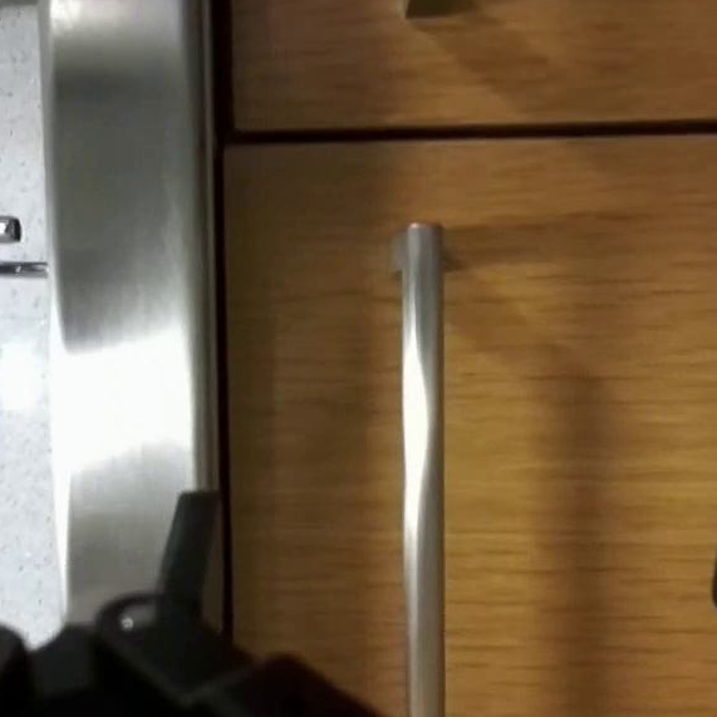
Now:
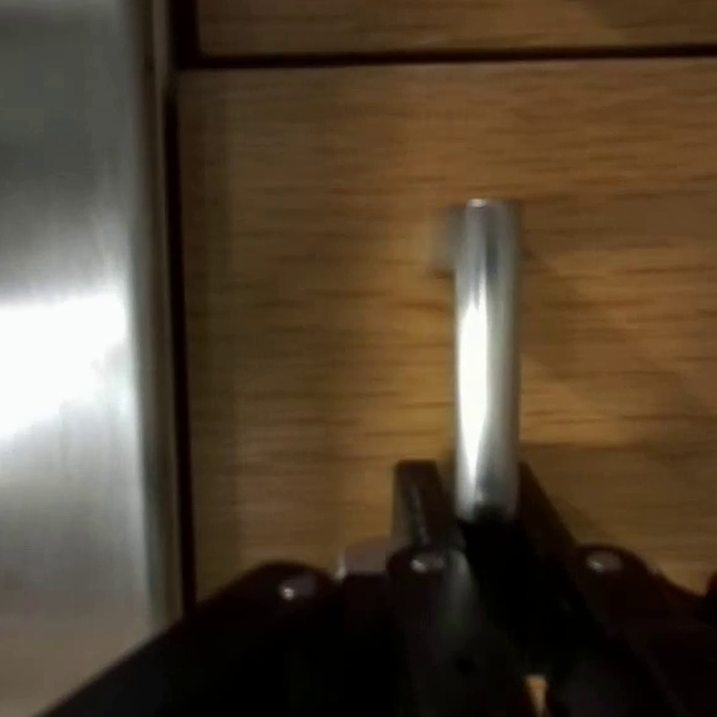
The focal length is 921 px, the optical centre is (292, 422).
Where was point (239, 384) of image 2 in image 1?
[252, 358]
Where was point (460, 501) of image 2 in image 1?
moved
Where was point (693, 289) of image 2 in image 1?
[568, 294]
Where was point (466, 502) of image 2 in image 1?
moved
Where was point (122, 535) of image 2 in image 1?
[173, 453]
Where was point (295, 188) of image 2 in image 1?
[291, 224]
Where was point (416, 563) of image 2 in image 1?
on the gripper
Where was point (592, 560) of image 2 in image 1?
on the gripper
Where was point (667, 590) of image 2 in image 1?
on the gripper
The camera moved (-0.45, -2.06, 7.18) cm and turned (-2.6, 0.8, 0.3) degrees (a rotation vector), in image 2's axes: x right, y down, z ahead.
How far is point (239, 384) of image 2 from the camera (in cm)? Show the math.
In image 1: (252, 358)
Lens distortion: small
With the camera's turn undone = (252, 358) rotated by (2.6, -0.8, -0.3) degrees = (238, 316)
Parallax in y = 316 - 384 = -68 px
Pixels from centre = 316 - 422 = -106 px
Depth = (focal length * move down - pixels from centre * move ahead) / parallax = (921 * (-2.06) - (-106) * 7.18) / (-68) = (-1897.26 - (-761.08)) / (-68) = -1136.18 / (-68) = 16.7 cm
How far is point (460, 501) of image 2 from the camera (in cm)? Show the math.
In image 1: it moved, so can't triangulate
Depth: about 15.0 cm
